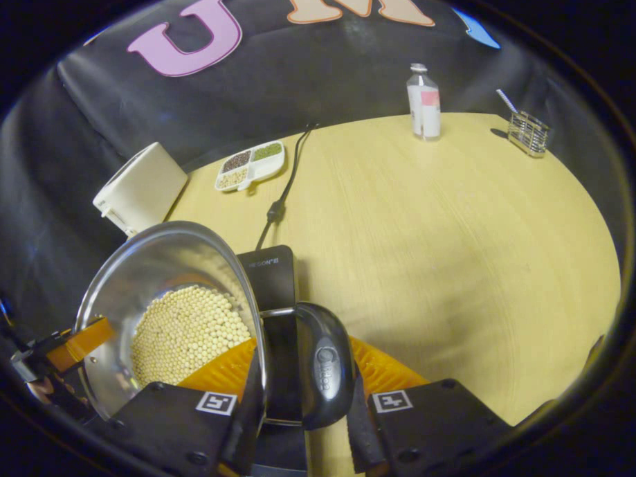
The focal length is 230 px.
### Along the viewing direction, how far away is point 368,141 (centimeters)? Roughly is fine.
42

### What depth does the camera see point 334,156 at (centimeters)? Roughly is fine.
41

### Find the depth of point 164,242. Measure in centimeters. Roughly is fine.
18

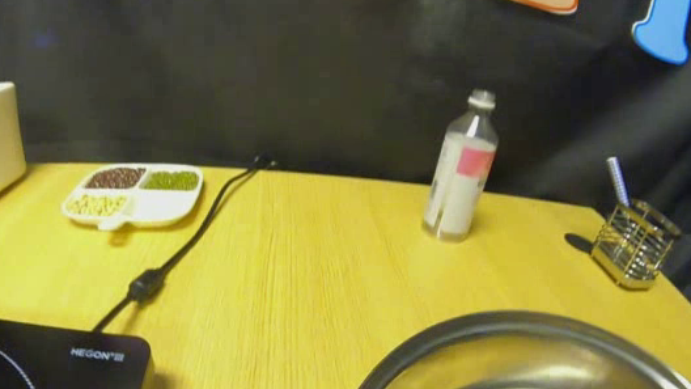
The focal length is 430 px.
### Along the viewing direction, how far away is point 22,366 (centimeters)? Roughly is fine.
16

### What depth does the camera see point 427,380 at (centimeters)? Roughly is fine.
20

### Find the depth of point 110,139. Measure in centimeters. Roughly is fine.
60

